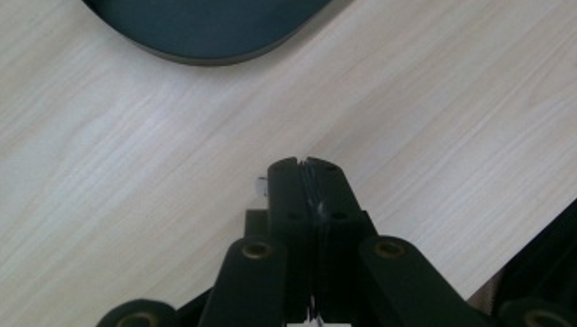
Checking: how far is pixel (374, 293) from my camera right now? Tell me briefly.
0.065 m.
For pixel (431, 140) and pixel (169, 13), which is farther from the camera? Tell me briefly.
Farther: pixel (431, 140)
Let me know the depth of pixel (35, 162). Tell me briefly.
Close to 0.201 m.
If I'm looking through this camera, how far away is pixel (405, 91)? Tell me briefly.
Depth: 0.233 m.
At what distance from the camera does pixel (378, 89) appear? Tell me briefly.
It's 0.230 m away.
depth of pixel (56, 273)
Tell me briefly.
Close to 0.209 m.
